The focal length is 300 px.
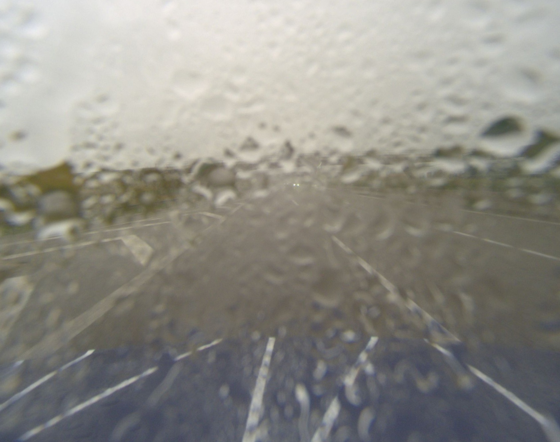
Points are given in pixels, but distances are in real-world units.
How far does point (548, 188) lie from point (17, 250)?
18.4m

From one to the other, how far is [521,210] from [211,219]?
523 inches

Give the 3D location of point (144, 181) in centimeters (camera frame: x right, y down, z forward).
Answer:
(-2900, -844, 6286)

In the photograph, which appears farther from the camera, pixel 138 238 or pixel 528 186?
pixel 528 186

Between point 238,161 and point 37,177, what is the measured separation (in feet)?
127

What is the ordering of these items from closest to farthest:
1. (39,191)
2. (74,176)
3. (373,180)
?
(373,180), (39,191), (74,176)

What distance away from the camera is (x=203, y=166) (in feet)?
232

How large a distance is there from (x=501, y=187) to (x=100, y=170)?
268 feet

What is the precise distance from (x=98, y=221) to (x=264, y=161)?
5087 cm

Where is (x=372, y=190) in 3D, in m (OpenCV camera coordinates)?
(9.38, -3.24, 30.89)

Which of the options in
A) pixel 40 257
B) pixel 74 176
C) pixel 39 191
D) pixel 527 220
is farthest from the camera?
pixel 74 176

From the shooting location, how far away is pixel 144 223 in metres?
14.3

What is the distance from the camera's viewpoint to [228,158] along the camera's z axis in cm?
7532

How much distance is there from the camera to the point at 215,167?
70659mm

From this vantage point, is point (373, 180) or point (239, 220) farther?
point (373, 180)

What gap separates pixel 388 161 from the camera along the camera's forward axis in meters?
70.6

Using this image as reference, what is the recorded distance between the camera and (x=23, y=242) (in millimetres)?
10934

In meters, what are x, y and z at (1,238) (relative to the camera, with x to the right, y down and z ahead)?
(-13.56, 0.84, 14.53)

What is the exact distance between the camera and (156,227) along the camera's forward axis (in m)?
12.9

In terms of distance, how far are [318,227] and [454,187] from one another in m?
11.1

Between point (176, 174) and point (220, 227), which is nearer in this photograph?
point (220, 227)

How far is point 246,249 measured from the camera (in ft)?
25.4

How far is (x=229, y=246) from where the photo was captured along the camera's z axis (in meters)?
8.37
